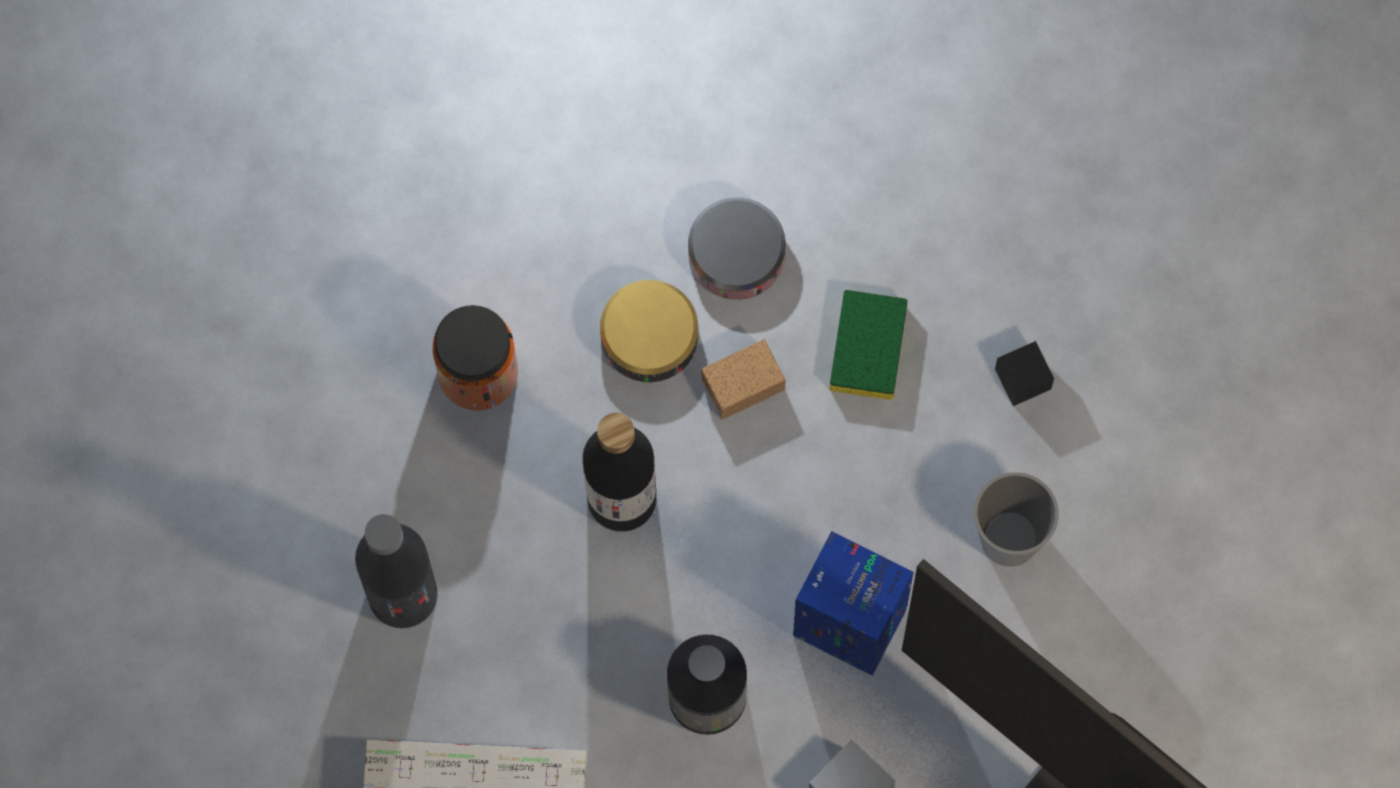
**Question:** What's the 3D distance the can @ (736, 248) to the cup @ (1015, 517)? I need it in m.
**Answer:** 0.33 metres

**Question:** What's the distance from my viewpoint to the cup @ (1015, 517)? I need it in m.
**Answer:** 3.91 metres

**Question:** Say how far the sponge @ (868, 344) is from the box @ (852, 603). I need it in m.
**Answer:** 0.28 metres

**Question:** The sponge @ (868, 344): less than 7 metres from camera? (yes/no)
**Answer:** yes

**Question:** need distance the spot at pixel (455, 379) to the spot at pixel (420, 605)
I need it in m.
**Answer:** 0.19 metres

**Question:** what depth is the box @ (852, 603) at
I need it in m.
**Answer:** 3.75 metres

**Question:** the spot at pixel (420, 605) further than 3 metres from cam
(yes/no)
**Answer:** yes

